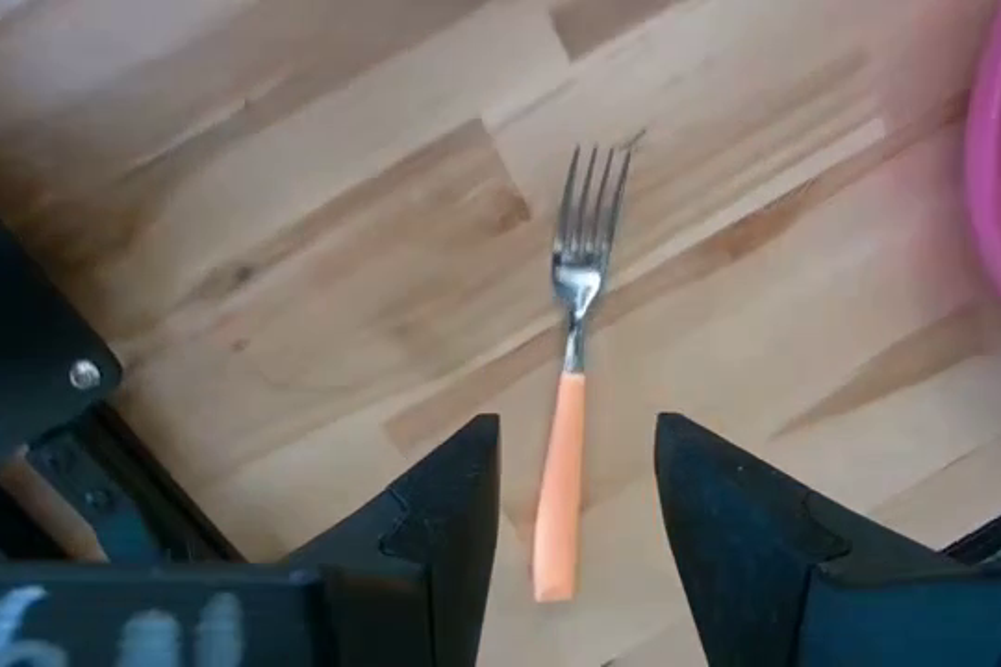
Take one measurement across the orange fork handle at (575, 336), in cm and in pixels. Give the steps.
Real span ≈ 20.5 cm
Edges: (537, 601), (603, 150)
Apparent span = √((603 - 537)² + (601 - 150)²) = 456 px
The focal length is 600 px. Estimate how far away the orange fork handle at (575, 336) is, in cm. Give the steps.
Depth = focal length × real span / apparent span = 600 × 20.5 / 456 = 27.0 cm
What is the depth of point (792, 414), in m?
0.288
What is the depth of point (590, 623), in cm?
30.4
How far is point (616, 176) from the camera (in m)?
0.241
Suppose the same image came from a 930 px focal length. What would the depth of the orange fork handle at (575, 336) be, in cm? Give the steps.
Depth = focal length × real span / apparent span = 930 × 20.5 / 456 = 41.8 cm
